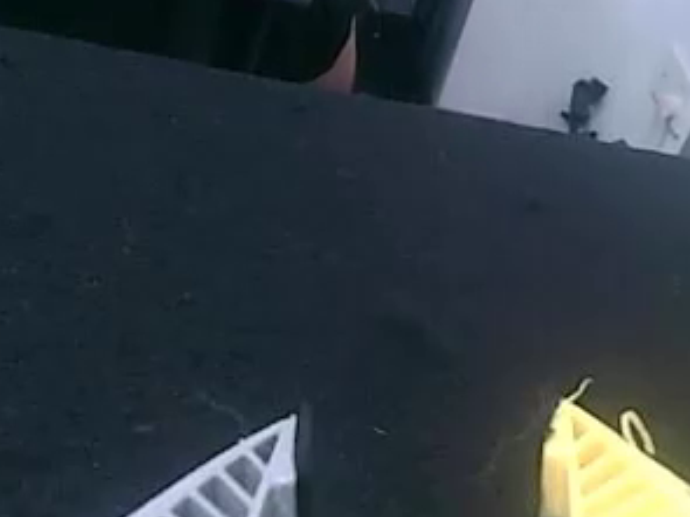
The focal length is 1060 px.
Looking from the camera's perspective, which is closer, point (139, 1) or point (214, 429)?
point (214, 429)

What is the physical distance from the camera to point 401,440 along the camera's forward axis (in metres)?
0.346

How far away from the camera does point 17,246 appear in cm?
39.2

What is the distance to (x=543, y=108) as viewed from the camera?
192.9 centimetres

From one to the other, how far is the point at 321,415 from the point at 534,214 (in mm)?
179

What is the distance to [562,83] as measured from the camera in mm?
1899

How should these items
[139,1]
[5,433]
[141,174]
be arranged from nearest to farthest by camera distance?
[5,433] → [141,174] → [139,1]

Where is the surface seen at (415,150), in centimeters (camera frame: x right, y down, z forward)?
(3.4, -5.1, 50.6)

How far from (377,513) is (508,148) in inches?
10.14

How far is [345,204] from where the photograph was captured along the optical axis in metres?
0.457

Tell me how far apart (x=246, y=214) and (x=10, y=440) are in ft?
0.486

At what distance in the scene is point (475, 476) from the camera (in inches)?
13.44

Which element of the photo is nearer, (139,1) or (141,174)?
(141,174)

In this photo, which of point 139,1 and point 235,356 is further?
point 139,1

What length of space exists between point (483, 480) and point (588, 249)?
0.164 meters

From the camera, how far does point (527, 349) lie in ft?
1.314

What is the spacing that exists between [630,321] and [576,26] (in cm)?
151.1

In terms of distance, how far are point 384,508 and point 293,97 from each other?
0.258m

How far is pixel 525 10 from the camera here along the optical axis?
72.50 inches

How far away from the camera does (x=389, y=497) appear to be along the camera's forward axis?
32.5 cm

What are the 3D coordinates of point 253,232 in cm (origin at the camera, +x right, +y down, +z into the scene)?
(-3.6, -1.0, 42.8)

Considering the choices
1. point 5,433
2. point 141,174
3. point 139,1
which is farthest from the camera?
point 139,1

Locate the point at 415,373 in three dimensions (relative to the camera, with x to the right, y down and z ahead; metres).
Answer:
(0.025, 0.041, 0.375)
